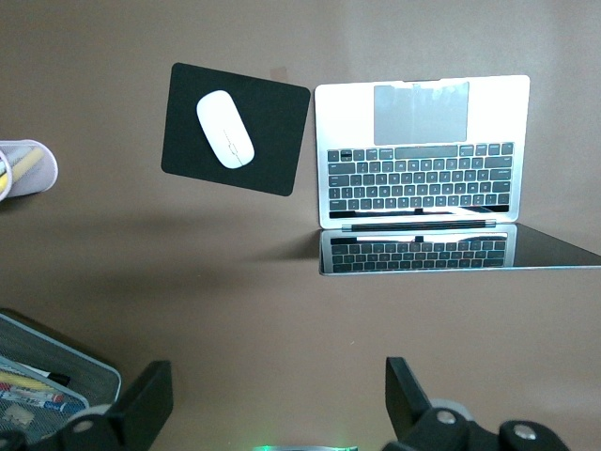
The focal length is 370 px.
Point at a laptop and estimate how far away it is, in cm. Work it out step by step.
Location: (420, 159)
Opposite edges: (318, 178), (521, 171)
Apparent size = sqrt((521 - 318)^2 + (178 - 171)^2) = 203 px
True size: about 30.1 cm
Distance = focal length * true size / apparent size = 370 * 30.1 / 203 = 54.9 cm
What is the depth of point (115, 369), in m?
0.602
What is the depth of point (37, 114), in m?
0.549
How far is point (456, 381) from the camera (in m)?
0.623
